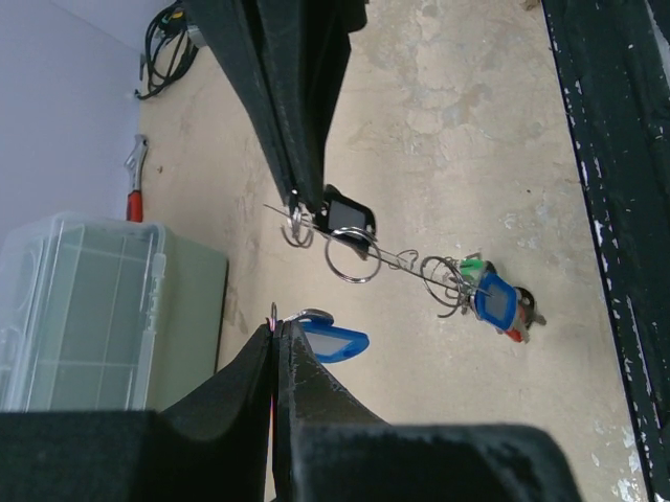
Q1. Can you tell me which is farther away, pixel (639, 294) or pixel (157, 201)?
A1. Pixel (157, 201).

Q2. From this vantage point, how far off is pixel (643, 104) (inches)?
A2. 12.7 in.

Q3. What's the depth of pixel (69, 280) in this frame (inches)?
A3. 16.4 in.

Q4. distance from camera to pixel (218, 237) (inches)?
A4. 23.8 in.

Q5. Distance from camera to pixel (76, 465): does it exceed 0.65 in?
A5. Yes.

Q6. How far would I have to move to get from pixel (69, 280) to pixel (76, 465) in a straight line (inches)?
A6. 17.8 in.

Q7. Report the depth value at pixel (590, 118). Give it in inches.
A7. 13.5 in.

